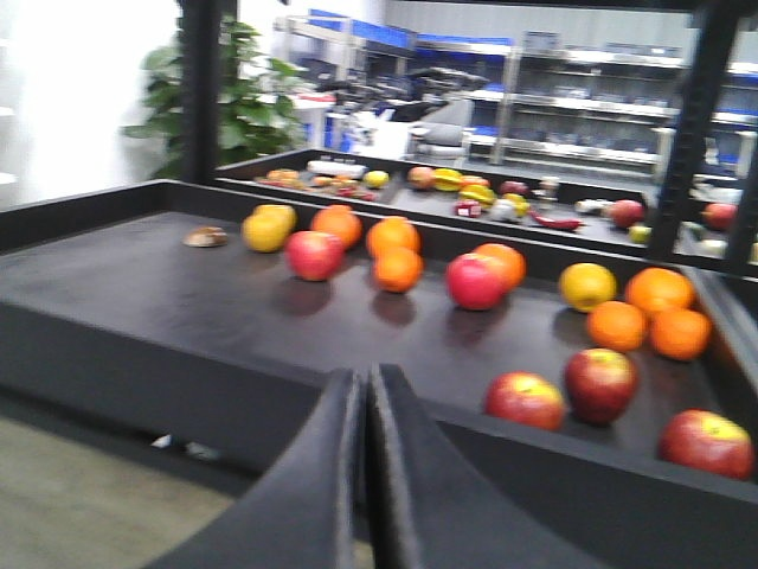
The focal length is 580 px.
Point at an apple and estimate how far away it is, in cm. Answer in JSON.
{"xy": [522, 397], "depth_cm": 55.7}
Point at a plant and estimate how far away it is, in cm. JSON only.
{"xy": [258, 123], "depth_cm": 266.6}
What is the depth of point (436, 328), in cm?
87.4
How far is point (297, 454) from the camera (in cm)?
8.8
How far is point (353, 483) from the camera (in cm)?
11.0
